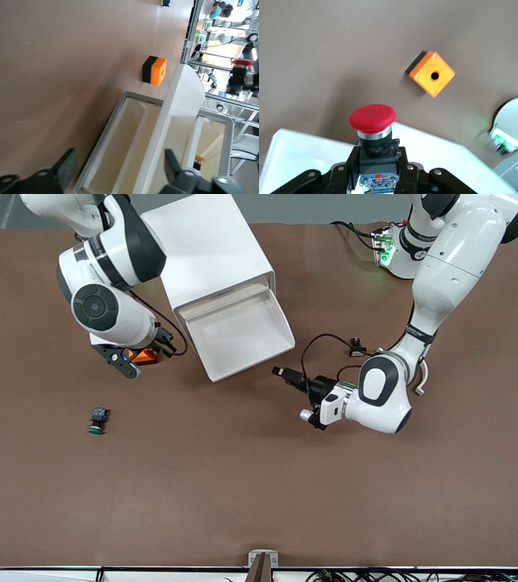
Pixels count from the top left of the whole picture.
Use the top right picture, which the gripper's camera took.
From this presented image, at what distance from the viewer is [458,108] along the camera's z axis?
0.491 metres

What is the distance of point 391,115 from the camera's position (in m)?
0.132

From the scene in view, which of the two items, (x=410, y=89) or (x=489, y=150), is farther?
(x=489, y=150)

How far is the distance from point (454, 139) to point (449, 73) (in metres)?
0.274

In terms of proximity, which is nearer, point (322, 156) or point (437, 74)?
point (322, 156)

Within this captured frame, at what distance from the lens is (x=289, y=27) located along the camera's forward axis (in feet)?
1.020

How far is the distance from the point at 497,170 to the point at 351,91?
2.312 ft

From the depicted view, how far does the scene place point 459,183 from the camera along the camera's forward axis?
0.312 feet

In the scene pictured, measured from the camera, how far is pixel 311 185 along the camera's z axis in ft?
0.332

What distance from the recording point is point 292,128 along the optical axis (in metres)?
0.382

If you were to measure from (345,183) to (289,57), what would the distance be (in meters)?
0.329

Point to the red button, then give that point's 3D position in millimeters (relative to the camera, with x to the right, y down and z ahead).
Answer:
(372, 117), at (-14, 16, 129)

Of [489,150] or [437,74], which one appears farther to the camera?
[489,150]

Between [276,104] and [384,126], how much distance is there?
34.2 cm

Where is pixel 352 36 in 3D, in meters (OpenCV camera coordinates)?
(-0.082, -0.136, 0.344)

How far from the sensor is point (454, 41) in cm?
40.8

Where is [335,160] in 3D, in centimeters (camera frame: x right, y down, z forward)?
(-7.5, 8.7, 21.7)

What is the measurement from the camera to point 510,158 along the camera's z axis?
657 mm
